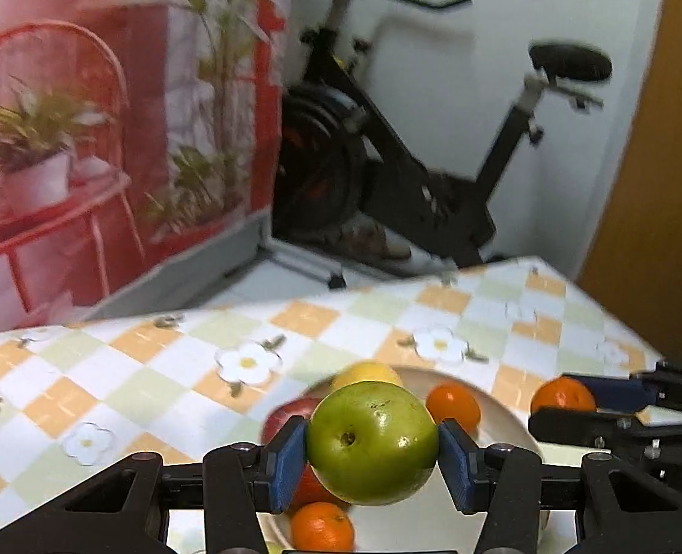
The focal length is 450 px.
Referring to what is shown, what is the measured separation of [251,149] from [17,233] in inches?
25.90

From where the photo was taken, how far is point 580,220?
1247mm

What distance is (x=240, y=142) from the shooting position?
3.623 feet

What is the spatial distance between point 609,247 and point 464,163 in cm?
70.9

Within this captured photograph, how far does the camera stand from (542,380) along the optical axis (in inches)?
14.65

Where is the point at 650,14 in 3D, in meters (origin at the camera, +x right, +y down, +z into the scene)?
(0.840, -0.773, 0.877)

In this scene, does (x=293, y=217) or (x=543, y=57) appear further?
(x=293, y=217)

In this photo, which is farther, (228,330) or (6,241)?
(6,241)

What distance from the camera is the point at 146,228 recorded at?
0.931 meters

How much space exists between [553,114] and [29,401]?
53.69 inches

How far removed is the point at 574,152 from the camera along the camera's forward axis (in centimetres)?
117.6

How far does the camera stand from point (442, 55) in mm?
1256

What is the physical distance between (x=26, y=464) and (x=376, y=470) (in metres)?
0.287

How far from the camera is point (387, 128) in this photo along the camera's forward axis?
1.175m

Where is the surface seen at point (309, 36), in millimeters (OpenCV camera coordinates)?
(-99, -686, 1150)

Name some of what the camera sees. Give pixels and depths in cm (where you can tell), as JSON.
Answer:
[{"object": "red apple", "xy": [282, 414]}, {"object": "orange", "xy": [322, 527], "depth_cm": 21.3}, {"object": "yellow fruit", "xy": [366, 374]}, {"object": "green apple", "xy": [373, 442], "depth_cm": 12.5}, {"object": "exercise bike", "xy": [406, 158], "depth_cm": 100.1}, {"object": "plate", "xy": [506, 426], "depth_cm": 30.5}]

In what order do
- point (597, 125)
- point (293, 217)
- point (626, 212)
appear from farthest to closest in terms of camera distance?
point (293, 217) → point (597, 125) → point (626, 212)

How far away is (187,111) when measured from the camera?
920 millimetres
